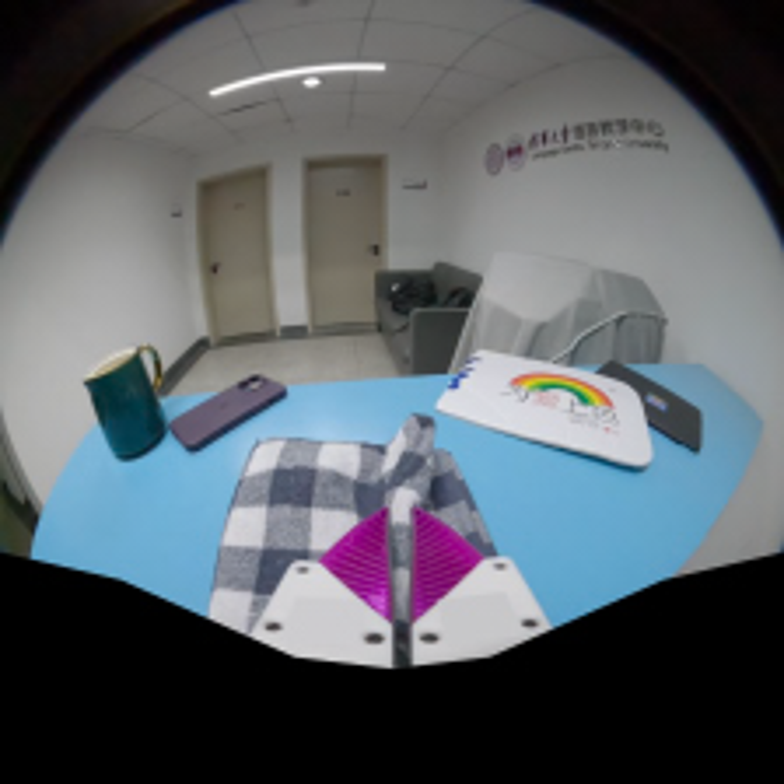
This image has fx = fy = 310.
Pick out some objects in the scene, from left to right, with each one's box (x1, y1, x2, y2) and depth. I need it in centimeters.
1. purple smartphone: [172, 374, 287, 452], 32.9 cm
2. beige door: [203, 172, 273, 340], 317.7 cm
3. beige door: [308, 161, 385, 329], 304.1 cm
4. gray sofa: [374, 262, 483, 374], 173.9 cm
5. black bag: [388, 276, 438, 315], 266.7 cm
6. white rainbow notebook: [438, 350, 651, 469], 38.3 cm
7. black bag: [441, 287, 472, 308], 218.4 cm
8. gray fabric cover: [452, 252, 665, 371], 79.8 cm

